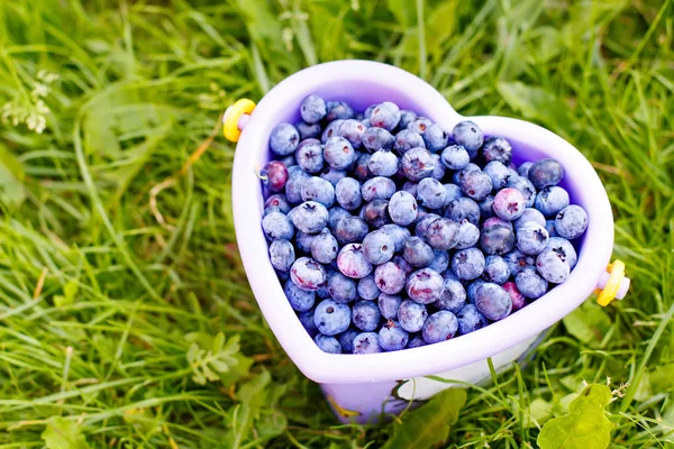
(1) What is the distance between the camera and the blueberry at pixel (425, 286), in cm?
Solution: approx. 37.8 centimeters
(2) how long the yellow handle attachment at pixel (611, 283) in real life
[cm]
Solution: approx. 2.0 centimeters
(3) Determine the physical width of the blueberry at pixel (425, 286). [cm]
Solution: approx. 1.5 centimeters
